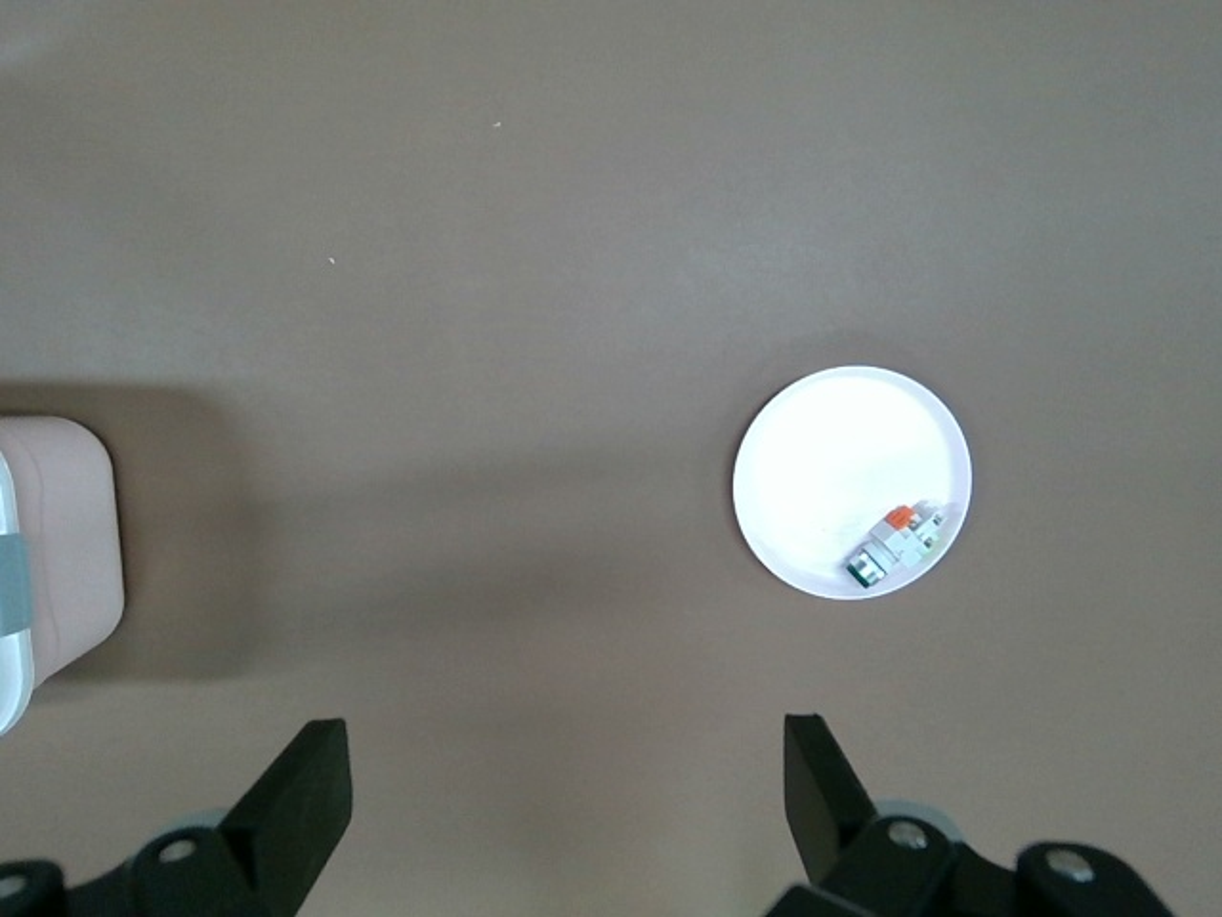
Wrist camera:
the plate at (854, 444) measured width - 19 centimetres
